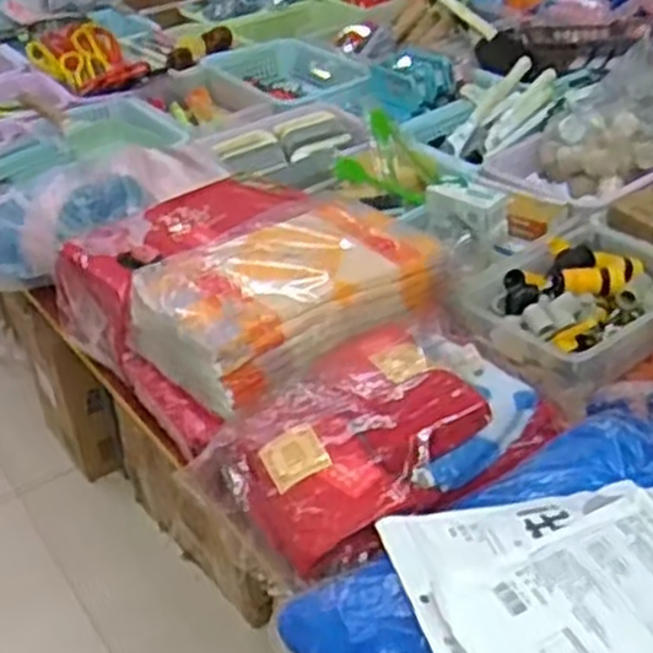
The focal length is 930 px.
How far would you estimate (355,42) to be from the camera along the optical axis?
204.3 cm

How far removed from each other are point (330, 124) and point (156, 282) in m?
0.679

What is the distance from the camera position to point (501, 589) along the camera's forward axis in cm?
72.8

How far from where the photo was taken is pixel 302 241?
1.129m

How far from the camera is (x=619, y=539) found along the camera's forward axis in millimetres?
777

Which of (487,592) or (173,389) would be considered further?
(173,389)

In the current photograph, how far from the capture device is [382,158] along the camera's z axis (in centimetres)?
142.0

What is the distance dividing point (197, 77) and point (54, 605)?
3.464 ft

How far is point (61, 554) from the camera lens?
5.231ft

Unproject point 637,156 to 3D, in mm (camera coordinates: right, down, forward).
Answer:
(476, -261, 1431)

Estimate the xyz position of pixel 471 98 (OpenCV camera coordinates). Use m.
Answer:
(0.261, -0.410, 1.663)

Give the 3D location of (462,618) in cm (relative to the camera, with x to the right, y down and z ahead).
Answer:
(10.2, 21.9, 70.8)

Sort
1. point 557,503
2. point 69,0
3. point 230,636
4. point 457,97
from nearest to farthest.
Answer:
1. point 557,503
2. point 230,636
3. point 457,97
4. point 69,0

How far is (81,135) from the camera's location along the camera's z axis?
66.59 inches

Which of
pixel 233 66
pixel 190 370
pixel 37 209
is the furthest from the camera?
pixel 233 66

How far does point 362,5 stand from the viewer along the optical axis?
88.37 inches

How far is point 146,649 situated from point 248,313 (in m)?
0.713

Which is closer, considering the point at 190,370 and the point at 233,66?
the point at 190,370

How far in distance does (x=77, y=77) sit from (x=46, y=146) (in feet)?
1.601

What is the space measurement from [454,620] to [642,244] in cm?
70.5

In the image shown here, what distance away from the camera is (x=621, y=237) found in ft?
4.203

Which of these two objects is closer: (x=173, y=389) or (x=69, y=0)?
(x=173, y=389)

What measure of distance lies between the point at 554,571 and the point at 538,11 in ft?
4.889
